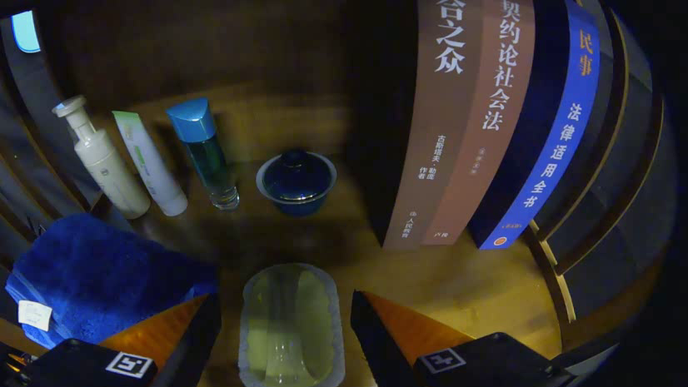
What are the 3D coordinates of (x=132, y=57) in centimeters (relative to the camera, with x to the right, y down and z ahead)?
(-22.9, -18.3, 20.3)

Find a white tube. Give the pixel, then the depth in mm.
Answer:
(152, 163), 229 mm

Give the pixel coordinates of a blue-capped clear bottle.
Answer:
(205, 151)

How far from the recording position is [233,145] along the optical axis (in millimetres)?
318

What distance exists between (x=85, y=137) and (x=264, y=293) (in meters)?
0.258

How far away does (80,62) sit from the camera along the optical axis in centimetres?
17.8

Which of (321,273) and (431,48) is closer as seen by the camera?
(431,48)

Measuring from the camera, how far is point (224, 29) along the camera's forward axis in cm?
20.8

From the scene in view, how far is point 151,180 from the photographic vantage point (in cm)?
23.6

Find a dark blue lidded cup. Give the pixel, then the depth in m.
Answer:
(297, 181), 0.233 m

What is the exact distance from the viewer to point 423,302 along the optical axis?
200 millimetres

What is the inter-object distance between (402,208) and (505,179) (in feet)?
0.297

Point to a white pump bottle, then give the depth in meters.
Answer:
[103,159], 0.207 meters

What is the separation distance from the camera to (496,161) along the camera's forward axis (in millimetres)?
159

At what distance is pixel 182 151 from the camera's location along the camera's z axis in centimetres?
31.2

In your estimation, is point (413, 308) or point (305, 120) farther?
point (305, 120)

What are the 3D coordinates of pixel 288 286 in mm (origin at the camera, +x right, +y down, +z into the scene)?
(-41, 84, 200)

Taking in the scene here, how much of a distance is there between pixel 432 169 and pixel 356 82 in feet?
0.564

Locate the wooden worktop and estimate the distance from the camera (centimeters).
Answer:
[463, 287], 20.9 centimeters

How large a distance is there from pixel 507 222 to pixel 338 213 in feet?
0.530

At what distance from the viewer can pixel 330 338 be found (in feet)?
0.556

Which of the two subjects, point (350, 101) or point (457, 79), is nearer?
point (457, 79)

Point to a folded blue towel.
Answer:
(96,276)
